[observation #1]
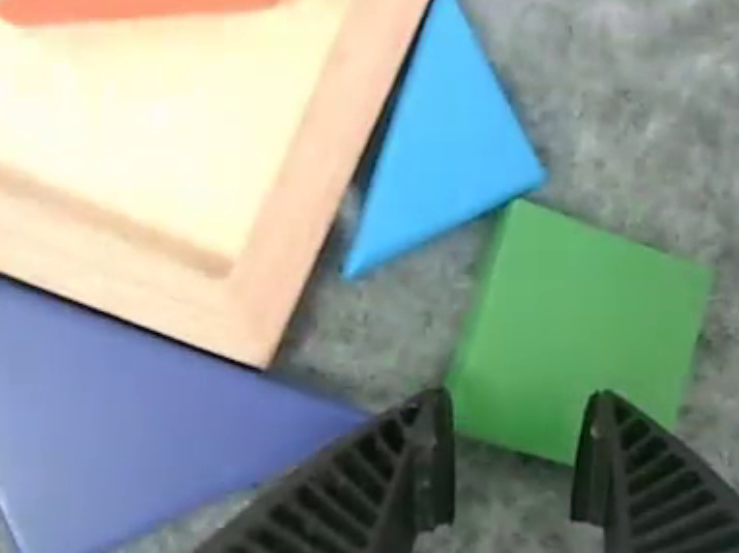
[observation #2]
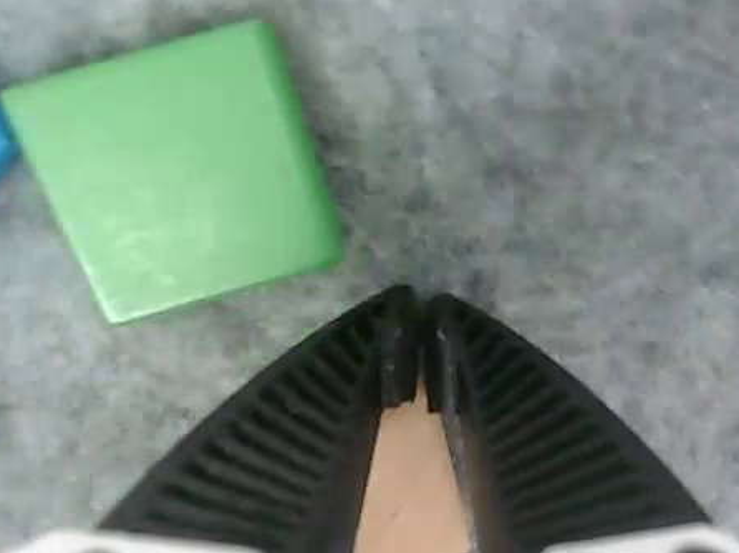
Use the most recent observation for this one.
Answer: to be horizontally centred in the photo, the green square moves right.
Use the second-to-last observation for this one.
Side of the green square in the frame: right.
